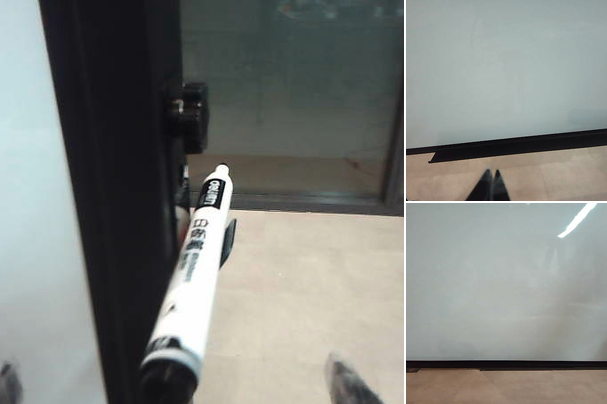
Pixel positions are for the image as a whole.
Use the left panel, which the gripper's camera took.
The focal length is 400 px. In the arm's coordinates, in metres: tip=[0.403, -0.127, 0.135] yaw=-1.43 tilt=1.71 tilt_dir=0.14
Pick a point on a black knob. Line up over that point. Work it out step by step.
Black knob: at (188, 111)
Going straight down, the gripper lands at: (173, 369)
Gap right in the image: about 0.000 m
Gap up in the image: about 0.050 m
Image right, in the arm's axes = (cos(yaw), sin(yaw)) = (cos(-1.43), sin(-1.43)) = (0.140, -0.990)
Image up, in the arm's axes = (-sin(yaw), cos(yaw)) = (0.990, 0.140)
Move = gap right * image right + gap up * image up = 0.000 * (0.140, -0.990) + 0.050 * (0.990, 0.140) = (0.050, 0.007) m
Goal = tip + move = (0.403, -0.127) + (0.050, 0.007) = (0.453, -0.120) m
Distance to move = sqrt(0.050^2 + 0.007^2) = 0.050 m
Lined up before moving (within 0.02 m)? 0.050 >= 0.02, so no
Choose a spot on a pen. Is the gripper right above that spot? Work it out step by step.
Pen: at (193, 276)
Going straight down, the gripper lands at: (173, 369)
Gap right in the image: about 0.002 m
Gap up in the image: about 0.036 m
Image right, in the arm's axes = (cos(yaw), sin(yaw)) = (cos(-1.43), sin(-1.43)) = (0.140, -0.990)
Image up, in the arm's axes = (-sin(yaw), cos(yaw)) = (0.990, 0.140)
Move = gap right * image right + gap up * image up = 0.002 * (0.140, -0.990) + 0.036 * (0.990, 0.140) = (0.036, 0.003) m
Goal = tip + move = (0.403, -0.127) + (0.036, 0.003) = (0.439, -0.124) m
Distance to move = sqrt(0.036^2 + 0.003^2) = 0.036 m
Lined up (within 0.02 m)? 0.036 >= 0.02, so no
